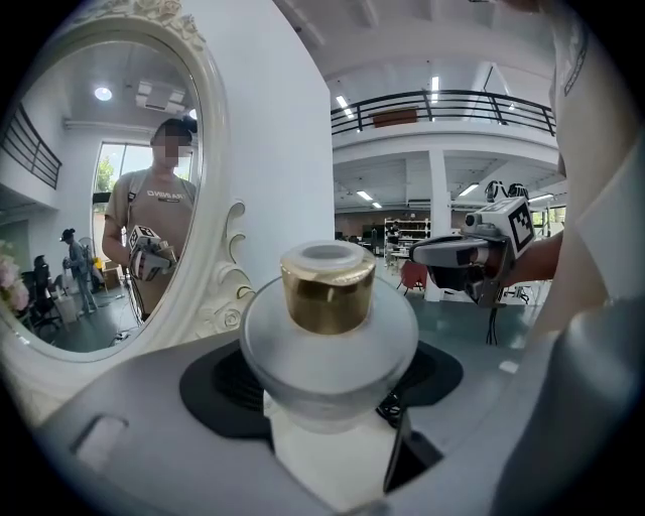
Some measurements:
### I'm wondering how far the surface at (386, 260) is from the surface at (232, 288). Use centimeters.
482.1 cm.

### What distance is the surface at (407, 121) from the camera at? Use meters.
1.858 m.

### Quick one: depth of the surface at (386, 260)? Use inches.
181.0 in.

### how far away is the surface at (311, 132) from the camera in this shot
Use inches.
21.1 in.

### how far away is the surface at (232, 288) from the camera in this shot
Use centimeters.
27.0 cm.

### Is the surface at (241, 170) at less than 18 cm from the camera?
No.

